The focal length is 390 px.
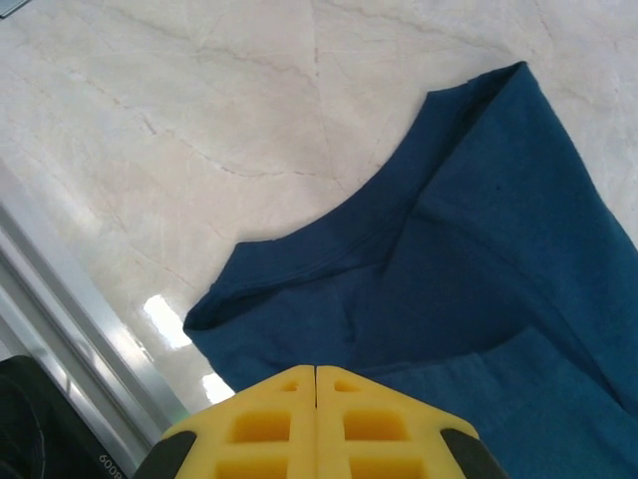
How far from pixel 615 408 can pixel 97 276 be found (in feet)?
1.01

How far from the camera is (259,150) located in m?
0.23

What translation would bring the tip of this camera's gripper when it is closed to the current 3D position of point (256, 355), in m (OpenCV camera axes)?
(-0.032, 0.028, 0.122)

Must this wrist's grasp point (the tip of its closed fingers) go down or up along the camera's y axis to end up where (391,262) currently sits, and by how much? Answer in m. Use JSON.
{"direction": "up", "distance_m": 0.023}

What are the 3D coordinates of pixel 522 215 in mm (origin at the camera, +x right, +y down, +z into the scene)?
(122, -15, 226)

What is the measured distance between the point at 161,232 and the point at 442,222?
16.1cm

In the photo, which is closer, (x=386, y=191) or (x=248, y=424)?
(x=248, y=424)

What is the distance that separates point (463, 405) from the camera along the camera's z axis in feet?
0.73

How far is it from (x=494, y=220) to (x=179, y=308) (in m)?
0.19

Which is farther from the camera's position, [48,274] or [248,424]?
[48,274]

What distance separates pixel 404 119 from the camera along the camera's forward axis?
0.757 feet

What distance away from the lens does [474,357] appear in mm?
225

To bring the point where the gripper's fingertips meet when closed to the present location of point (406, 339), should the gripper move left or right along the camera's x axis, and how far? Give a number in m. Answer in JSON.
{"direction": "right", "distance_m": 0.052}

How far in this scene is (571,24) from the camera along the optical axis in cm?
23.6

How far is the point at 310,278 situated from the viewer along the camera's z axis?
0.735 feet

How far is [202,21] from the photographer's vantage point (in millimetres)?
229

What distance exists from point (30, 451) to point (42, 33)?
0.777ft

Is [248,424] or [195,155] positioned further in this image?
[195,155]

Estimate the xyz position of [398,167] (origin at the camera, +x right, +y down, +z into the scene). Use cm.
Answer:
(4.9, -4.3, 22.8)

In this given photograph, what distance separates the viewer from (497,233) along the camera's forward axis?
225 millimetres

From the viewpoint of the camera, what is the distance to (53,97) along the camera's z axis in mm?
225

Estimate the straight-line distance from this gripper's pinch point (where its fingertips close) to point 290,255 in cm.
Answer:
13.3

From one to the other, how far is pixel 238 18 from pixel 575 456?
32.3 cm

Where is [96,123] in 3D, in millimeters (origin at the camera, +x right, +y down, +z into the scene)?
(-126, -68, 225)

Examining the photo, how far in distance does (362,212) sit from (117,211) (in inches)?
5.56
